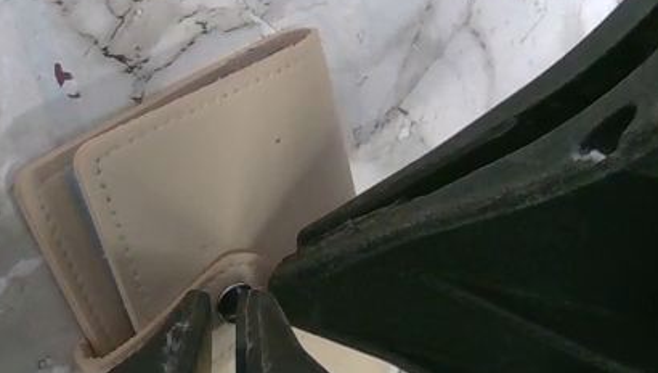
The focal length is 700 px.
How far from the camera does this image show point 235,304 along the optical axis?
0.508 feet

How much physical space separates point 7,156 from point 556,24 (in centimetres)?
21.4

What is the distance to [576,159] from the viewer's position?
0.10m

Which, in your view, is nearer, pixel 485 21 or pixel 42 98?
pixel 42 98

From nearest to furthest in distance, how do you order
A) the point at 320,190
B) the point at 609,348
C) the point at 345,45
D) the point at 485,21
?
the point at 609,348, the point at 320,190, the point at 345,45, the point at 485,21

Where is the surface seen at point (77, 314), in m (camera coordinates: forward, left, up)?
(0.148, 0.056, -0.028)

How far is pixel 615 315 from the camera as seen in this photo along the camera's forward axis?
0.391 ft

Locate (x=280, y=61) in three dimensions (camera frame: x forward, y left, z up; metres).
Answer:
(0.158, 0.011, 0.028)

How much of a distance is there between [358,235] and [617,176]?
4.9 cm

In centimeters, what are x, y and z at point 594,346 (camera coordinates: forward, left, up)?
(11.7, -4.3, -2.6)

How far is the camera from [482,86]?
24.9 centimetres

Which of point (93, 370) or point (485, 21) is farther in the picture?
point (485, 21)

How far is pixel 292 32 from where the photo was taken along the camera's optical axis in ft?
0.58

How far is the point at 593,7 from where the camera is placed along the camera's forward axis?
0.29m

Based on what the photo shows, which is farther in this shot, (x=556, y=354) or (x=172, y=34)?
(x=172, y=34)

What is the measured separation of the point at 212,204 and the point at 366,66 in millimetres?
75

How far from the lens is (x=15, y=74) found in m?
0.13

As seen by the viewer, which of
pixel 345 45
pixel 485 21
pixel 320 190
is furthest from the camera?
pixel 485 21

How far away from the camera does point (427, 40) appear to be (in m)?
0.22

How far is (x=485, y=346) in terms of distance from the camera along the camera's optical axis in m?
0.13

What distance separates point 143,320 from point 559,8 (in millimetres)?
204

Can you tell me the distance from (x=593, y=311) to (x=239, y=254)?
0.07 m

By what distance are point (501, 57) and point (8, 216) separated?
0.586 ft
